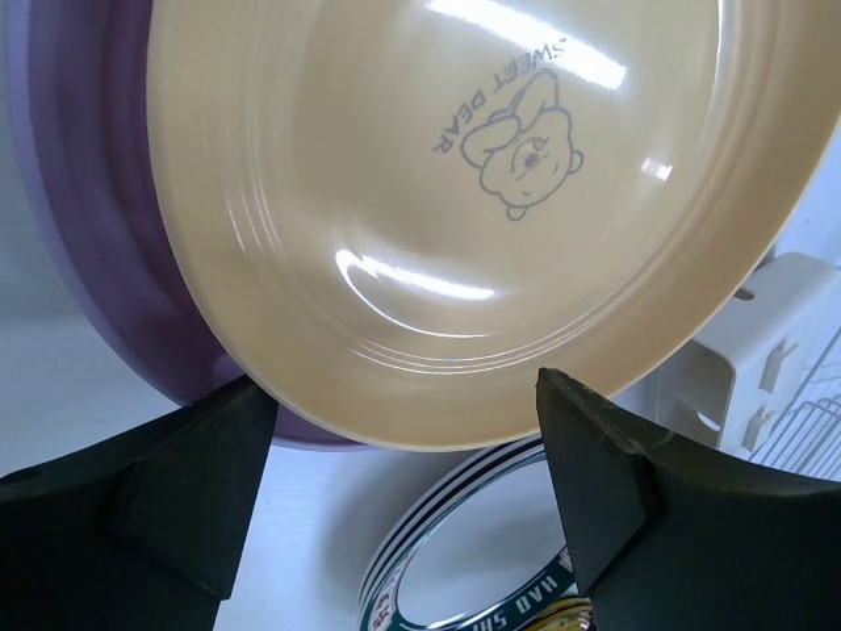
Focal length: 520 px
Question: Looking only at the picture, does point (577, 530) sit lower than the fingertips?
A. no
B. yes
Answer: B

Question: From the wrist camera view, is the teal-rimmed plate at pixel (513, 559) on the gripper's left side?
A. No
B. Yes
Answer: A

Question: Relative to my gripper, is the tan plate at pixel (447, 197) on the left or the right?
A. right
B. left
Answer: A

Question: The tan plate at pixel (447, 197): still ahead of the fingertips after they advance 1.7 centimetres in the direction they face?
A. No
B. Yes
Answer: B

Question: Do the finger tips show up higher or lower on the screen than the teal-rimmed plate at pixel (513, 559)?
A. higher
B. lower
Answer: A

